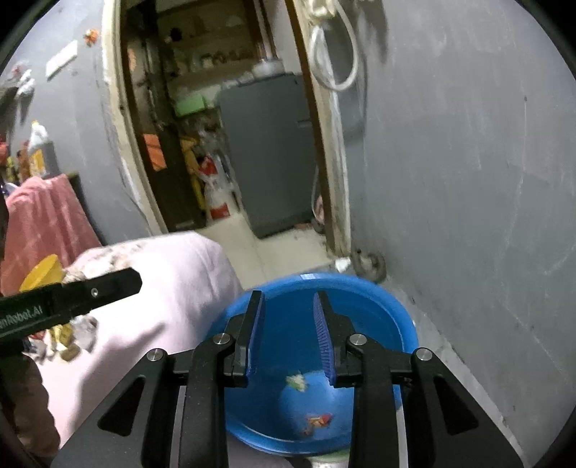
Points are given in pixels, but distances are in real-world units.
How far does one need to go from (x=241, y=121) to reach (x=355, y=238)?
0.76 meters

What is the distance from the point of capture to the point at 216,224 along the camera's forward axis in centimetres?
158.1

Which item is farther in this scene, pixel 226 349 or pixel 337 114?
pixel 337 114

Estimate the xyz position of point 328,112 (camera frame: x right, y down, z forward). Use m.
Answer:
(0.152, -0.446, 0.676)

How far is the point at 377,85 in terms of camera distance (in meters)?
0.53

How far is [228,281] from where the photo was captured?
355 mm

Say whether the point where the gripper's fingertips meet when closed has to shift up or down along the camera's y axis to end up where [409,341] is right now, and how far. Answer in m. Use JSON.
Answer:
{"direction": "down", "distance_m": 0.078}

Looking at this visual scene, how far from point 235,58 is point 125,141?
1.49 meters

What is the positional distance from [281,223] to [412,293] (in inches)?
31.18

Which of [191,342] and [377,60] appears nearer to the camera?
[191,342]

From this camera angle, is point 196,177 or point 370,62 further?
point 196,177

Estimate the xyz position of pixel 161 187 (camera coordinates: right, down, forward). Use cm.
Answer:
(-86.0, -36.6, 133.9)

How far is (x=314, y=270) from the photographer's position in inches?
38.80

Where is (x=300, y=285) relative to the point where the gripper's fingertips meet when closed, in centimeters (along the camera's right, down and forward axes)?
(2.2, 3.5, 21.6)

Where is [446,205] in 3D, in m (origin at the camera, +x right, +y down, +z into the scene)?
(0.416, -0.090, 0.457)

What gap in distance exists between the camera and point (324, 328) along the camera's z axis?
9.2cm

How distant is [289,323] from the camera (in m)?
0.37

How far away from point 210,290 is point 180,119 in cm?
170.5

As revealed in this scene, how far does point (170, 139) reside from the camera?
121.7 cm

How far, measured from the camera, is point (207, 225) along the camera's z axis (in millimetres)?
1589

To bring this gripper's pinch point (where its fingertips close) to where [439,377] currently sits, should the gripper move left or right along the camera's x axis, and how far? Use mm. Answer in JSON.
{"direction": "right", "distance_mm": 53}

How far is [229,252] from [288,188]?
49.3cm

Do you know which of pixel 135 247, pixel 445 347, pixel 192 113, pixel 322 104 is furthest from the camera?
pixel 192 113

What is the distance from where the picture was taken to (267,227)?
4.078 feet

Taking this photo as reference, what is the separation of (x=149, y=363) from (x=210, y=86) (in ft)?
6.84

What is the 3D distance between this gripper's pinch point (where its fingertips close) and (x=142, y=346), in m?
0.16

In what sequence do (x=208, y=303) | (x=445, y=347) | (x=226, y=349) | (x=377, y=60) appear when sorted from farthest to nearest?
(x=445, y=347) → (x=377, y=60) → (x=208, y=303) → (x=226, y=349)
